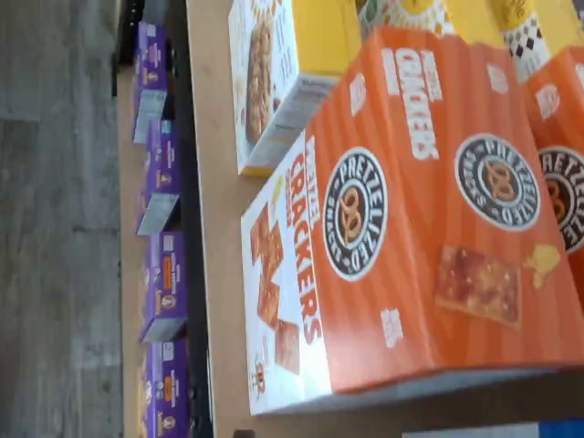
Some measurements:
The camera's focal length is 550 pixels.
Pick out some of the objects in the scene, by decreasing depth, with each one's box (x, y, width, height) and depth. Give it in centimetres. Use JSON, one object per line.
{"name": "purple box", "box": [132, 22, 37, 122], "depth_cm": 93.6}
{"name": "purple box", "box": [136, 120, 44, 115], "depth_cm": 89.7}
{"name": "purple box", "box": [140, 232, 47, 110], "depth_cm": 81.1}
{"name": "purple box", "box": [139, 339, 51, 99], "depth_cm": 76.7}
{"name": "yellow snack box", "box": [228, 0, 132, 176], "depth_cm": 32.1}
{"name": "orange cracker box", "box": [524, 47, 60, 256], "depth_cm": 28.0}
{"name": "orange cracker box", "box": [241, 27, 343, 387], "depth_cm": 19.3}

